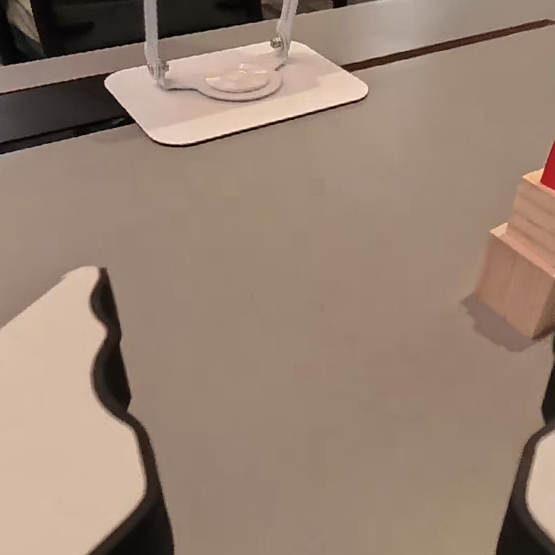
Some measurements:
point (550, 546) camera depth (inches) ... 2.4
point (275, 513) camera depth (inches) ... 10.3
more distant: point (196, 70) or point (14, 175) ... point (196, 70)
camera range to point (217, 515) (inches) ... 10.3
range point (550, 546) to point (383, 459) (inches) ... 8.9
point (280, 303) camera depth (inches) ... 14.4
point (383, 459) depth from viewpoint (inches) ... 11.0
